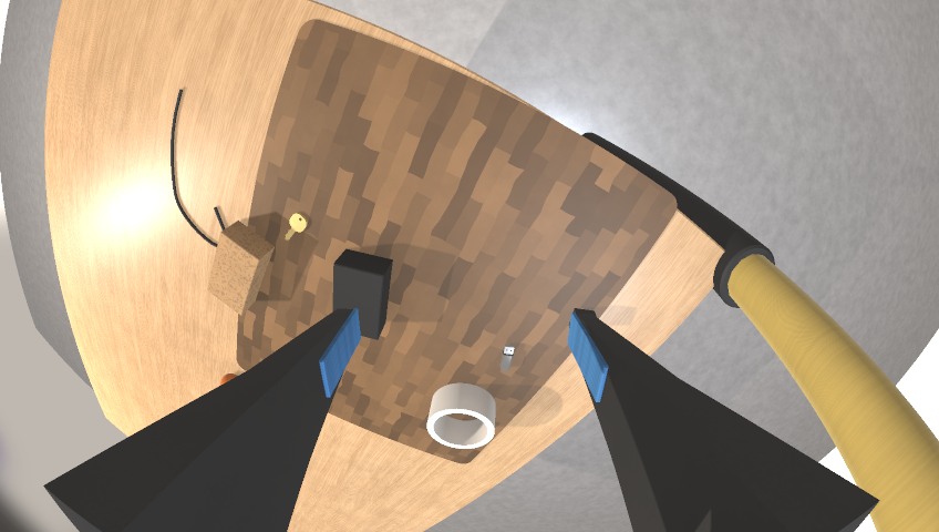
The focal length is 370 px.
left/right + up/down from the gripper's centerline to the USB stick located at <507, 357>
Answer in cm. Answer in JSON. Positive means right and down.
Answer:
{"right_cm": 5.1, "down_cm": 19.3}
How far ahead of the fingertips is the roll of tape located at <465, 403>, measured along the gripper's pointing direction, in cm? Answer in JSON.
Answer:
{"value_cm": 28.4}
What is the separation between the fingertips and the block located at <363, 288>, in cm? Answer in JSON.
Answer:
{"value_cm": 29.7}
